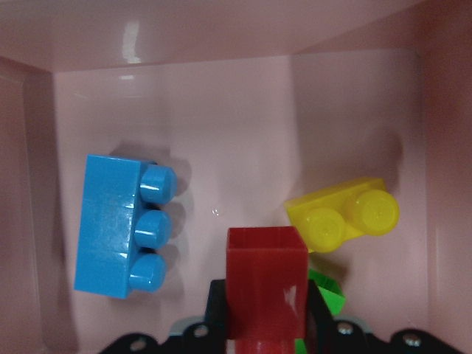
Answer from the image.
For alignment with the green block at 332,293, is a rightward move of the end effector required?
yes
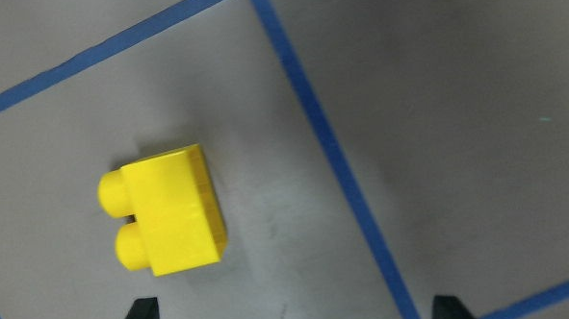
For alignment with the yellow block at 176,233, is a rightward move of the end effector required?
no
